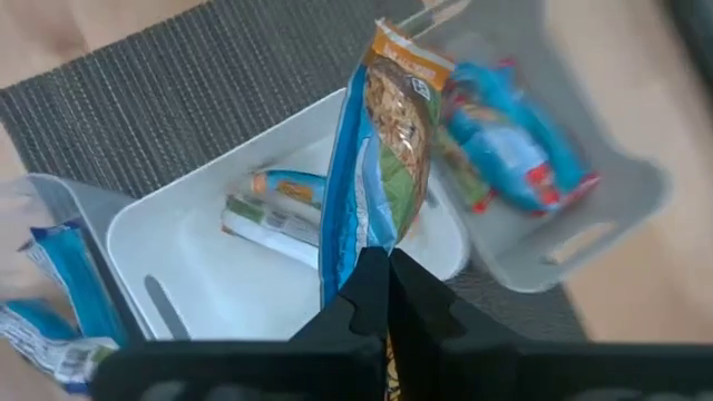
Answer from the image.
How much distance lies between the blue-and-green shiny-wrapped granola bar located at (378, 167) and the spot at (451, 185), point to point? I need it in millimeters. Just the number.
203

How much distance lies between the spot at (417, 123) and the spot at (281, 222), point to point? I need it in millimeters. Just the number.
186

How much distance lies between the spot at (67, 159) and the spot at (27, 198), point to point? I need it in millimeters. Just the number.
46

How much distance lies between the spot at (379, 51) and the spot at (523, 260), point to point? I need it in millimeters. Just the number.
229

